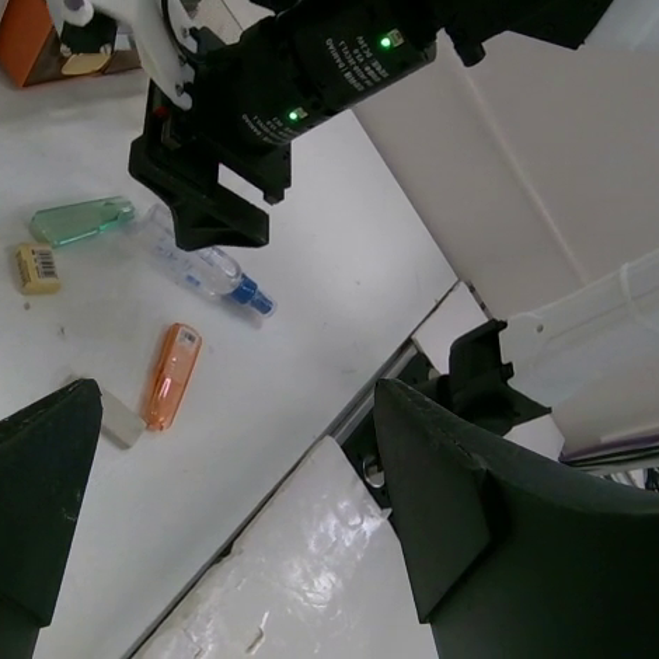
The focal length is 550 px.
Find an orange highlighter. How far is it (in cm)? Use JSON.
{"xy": [181, 349], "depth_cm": 40.4}
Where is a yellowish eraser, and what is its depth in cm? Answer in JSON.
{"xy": [37, 269], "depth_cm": 35.4}
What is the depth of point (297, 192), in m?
0.600
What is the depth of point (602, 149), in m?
0.634
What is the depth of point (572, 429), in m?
0.778
